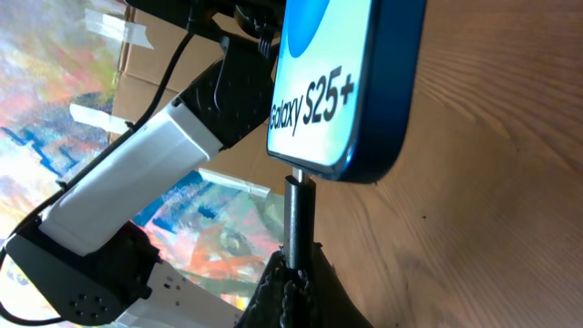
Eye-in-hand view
(1) What's the camera's distance to pixel column 24, row 251?
Solution: The camera depth at pixel column 24, row 251 is 24.8 centimetres.
(2) What's the camera's distance to pixel column 245, row 84?
Solution: The camera depth at pixel column 245, row 84 is 21.7 centimetres.
(3) What's the camera's distance to pixel column 19, row 199?
Solution: The camera depth at pixel column 19, row 199 is 90.1 centimetres.
(4) What's the camera's distance to pixel column 57, row 160?
Solution: The camera depth at pixel column 57, row 160 is 85.8 centimetres.
